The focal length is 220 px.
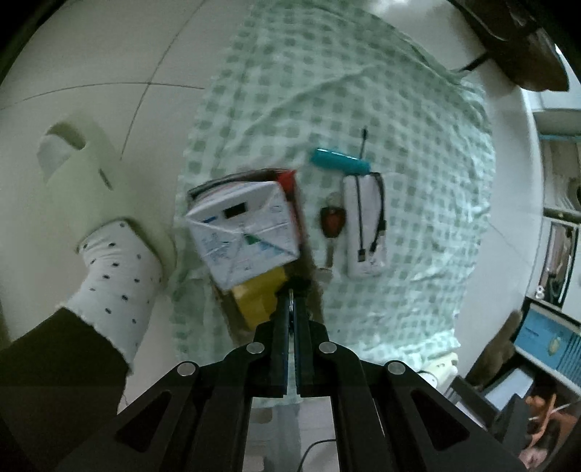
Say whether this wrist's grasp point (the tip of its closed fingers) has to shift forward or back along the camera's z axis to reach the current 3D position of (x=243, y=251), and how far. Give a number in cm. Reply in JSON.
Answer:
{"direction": "back", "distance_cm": 2.4}

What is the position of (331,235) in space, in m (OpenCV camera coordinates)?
(0.052, -0.014, 0.283)

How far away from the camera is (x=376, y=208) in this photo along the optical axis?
0.276 metres

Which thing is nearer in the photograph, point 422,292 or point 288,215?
point 288,215

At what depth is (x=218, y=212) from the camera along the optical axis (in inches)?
3.86

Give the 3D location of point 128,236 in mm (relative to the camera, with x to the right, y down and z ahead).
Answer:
(-150, -9, 168)

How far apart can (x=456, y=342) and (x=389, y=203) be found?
0.388 m

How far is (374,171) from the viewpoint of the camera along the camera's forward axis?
0.283 m

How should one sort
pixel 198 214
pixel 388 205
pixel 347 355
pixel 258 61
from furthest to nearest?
pixel 388 205 → pixel 258 61 → pixel 198 214 → pixel 347 355

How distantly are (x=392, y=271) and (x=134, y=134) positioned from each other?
41.7 centimetres

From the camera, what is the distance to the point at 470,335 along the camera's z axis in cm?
45.6

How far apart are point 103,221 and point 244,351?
174 millimetres

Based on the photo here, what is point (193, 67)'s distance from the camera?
7.99 inches

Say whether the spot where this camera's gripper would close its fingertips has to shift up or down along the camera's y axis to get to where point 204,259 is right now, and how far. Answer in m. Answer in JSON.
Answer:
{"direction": "up", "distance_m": 0.028}

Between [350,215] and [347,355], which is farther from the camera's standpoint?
[350,215]

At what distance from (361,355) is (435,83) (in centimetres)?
50.9

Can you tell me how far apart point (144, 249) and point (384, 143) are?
329mm

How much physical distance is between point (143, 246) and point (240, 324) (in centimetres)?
12.4

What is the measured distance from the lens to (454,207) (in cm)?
33.1

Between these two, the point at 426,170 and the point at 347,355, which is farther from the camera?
the point at 426,170

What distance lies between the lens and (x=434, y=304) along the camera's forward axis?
1.211 ft

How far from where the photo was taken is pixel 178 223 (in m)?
0.241

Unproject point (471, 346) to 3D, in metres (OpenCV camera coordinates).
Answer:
(0.569, 0.314, 0.478)

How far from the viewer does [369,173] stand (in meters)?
0.270

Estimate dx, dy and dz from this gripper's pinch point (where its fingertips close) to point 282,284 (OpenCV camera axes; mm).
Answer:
(-6, -7, 35)

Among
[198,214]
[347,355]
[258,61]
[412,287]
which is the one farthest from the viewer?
[412,287]

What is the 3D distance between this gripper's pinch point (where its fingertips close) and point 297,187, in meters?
0.097
